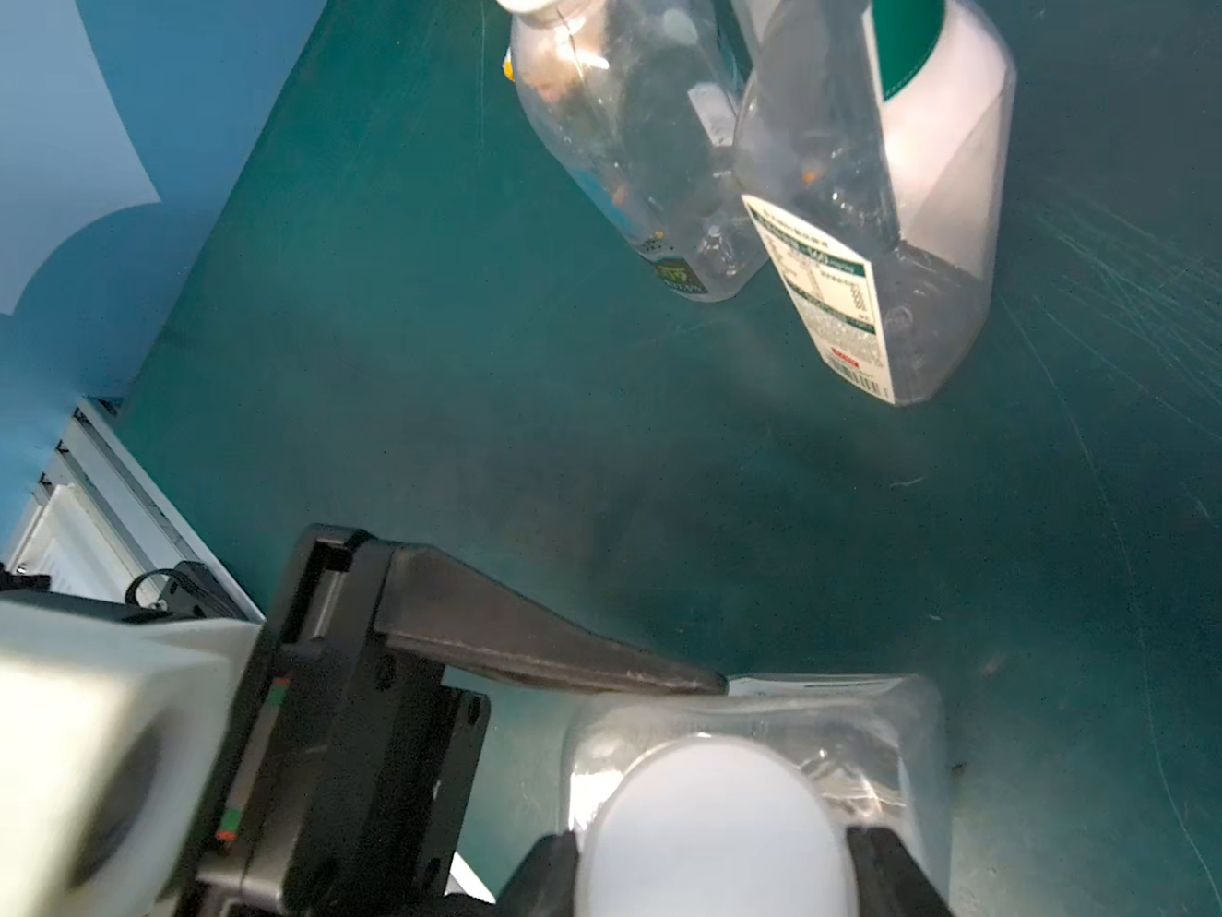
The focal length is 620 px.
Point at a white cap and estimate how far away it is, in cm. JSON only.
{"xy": [717, 886], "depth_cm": 8.1}
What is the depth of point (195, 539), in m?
0.43
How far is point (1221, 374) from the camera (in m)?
0.23
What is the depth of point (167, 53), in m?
0.47
